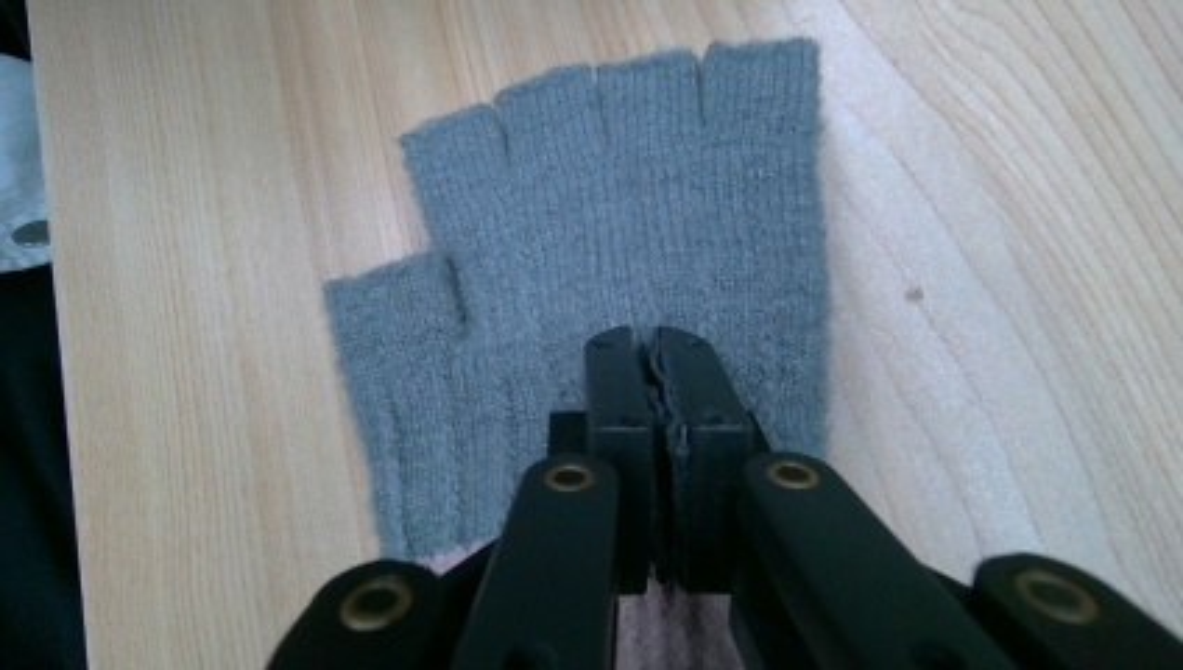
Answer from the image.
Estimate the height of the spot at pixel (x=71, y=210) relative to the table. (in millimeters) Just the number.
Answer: 0
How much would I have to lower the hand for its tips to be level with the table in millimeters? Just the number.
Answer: 41
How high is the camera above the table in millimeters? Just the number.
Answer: 153
